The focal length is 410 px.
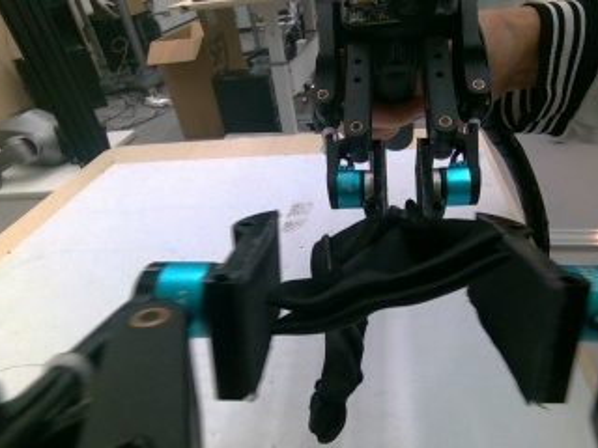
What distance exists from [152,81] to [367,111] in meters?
3.522

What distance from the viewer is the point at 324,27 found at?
0.587 ft

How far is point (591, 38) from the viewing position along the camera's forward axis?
236mm

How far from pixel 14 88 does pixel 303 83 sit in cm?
207.9

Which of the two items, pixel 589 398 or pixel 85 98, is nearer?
pixel 589 398

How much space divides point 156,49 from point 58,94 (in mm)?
985

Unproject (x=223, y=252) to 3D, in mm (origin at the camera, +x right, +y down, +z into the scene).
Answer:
(-69, 27, 388)

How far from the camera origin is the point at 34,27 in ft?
3.825

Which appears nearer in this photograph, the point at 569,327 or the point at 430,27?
the point at 569,327

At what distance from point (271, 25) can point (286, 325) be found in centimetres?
198.4

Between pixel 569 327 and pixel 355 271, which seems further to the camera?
pixel 355 271

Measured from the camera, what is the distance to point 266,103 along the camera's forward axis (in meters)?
2.141

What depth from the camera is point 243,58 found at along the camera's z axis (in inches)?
99.56

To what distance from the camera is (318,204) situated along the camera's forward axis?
43.2cm

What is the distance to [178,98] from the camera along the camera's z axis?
223.9 cm

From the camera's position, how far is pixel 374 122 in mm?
216

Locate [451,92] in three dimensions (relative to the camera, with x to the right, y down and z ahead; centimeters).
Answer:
(6.2, -5.4, 16.0)
